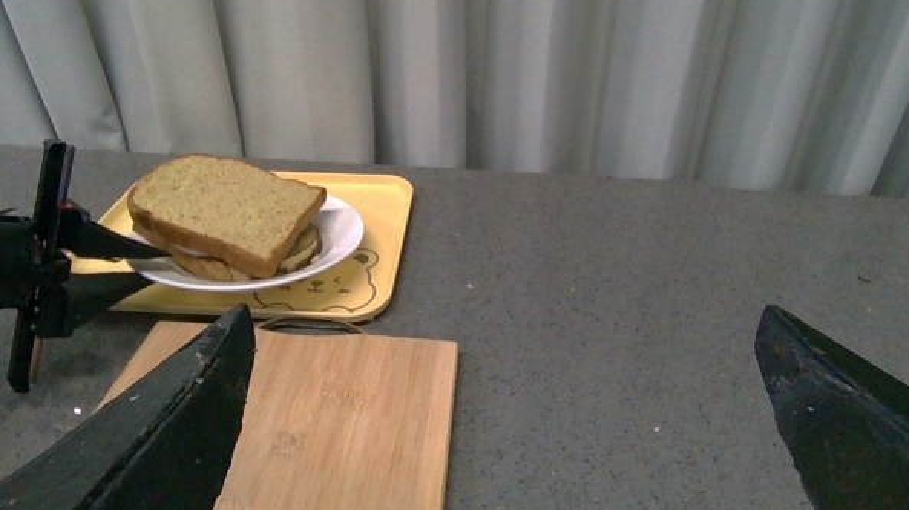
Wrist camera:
the pale wooden cutting board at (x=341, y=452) in-plane fingertip correction = 7.1 centimetres left and 26.0 centimetres down.
end effector tip to the top slice distance = 44.8 centimetres.
claw tip to the yellow rectangular bear-printed tray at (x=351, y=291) distance = 44.7 centimetres.
the pale wooden cutting board offset from the gripper tips along pointing direction = 16.4 centimetres.
